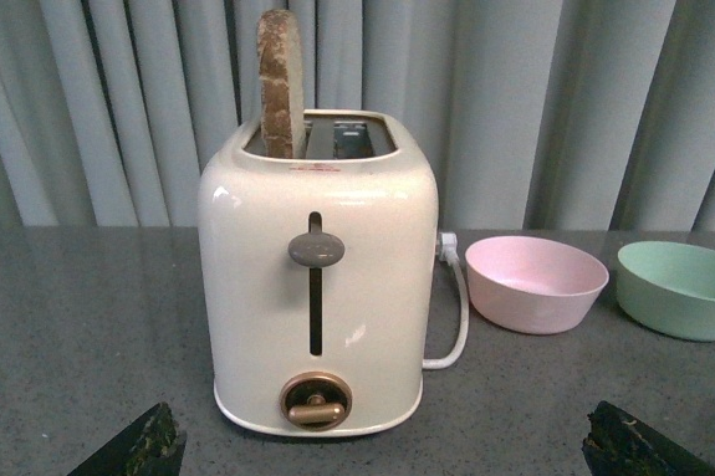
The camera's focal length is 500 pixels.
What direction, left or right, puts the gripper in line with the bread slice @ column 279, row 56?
Left

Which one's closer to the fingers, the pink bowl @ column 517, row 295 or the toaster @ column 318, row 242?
The toaster

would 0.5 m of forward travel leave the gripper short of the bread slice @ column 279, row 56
No

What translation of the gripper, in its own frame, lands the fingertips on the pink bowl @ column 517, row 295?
0.136 m right / 0.119 m down / 0.260 m forward

